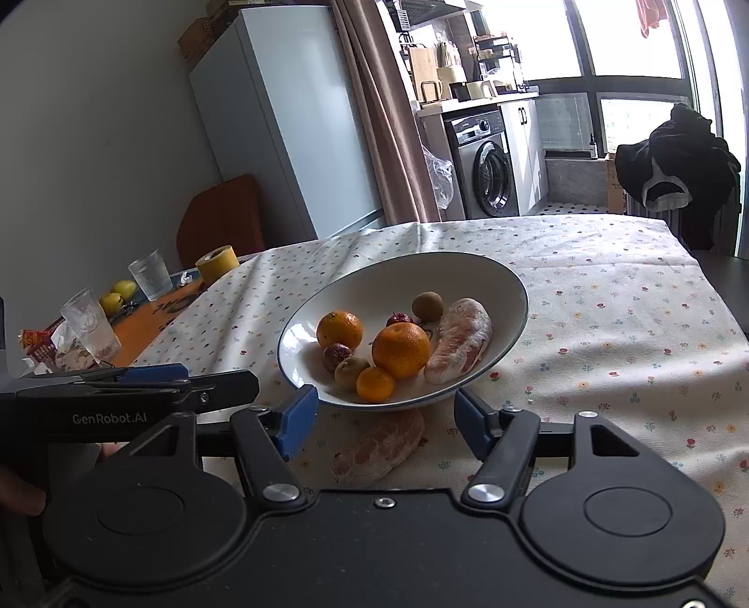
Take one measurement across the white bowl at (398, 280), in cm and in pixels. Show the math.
Real size ≈ 19.7 cm
Edge pixels: (280, 367), (528, 299)
Size in the image = sqrt((528 - 280)^2 + (367 - 299)^2) = 257 px
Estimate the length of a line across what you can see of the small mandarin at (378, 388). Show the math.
Real size ≈ 2.6 cm
Edge pixels: (358, 377), (391, 395)
Size in the image = sqrt((391 - 358)^2 + (395 - 377)^2) = 38 px
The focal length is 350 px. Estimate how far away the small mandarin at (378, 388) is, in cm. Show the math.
Distance = focal length * real size / size in the image = 350 * 2.6 / 38 = 23.9 cm
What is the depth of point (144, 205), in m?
1.116
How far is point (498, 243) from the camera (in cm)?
43.2
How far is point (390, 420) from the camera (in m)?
0.213
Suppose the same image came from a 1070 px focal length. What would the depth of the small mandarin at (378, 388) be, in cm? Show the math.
Distance = focal length * real size / size in the image = 1070 * 2.6 / 38 = 73.2 cm
